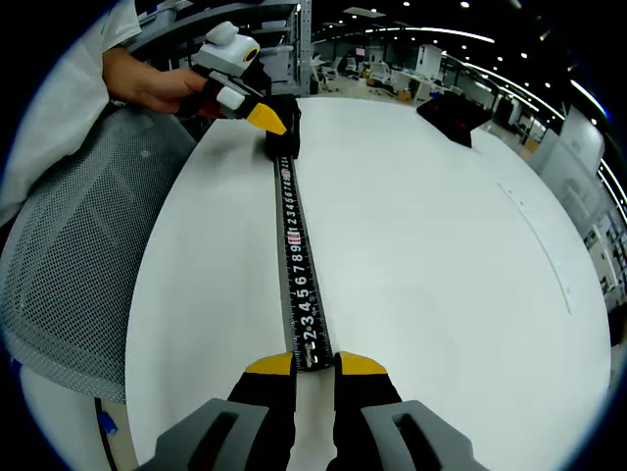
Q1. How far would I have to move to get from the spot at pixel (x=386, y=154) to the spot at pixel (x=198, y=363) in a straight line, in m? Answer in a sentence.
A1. A straight line from the spot at pixel (x=386, y=154) to the spot at pixel (x=198, y=363) would be 0.341m long.

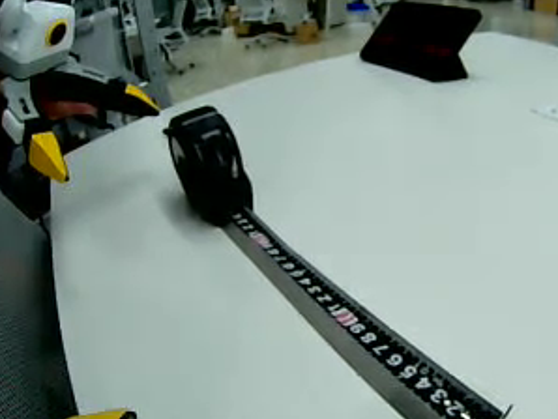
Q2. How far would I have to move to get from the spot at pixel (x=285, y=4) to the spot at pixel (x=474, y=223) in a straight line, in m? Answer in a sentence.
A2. A straight line from the spot at pixel (x=285, y=4) to the spot at pixel (x=474, y=223) would be 4.557m long.

